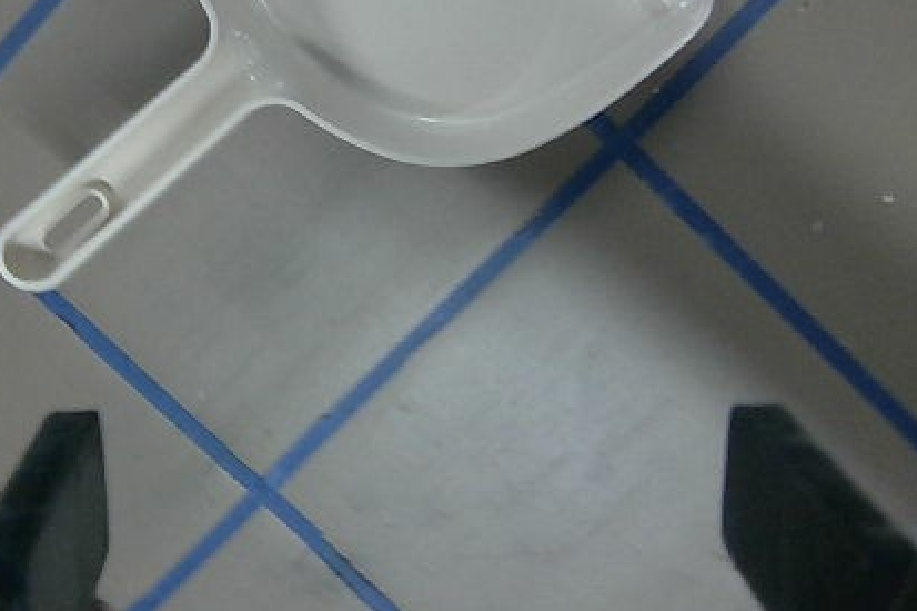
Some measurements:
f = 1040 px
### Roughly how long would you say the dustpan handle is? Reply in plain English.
About 141 millimeters.

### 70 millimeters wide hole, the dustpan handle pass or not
yes

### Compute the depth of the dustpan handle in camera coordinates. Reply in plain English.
That's 410 millimeters.

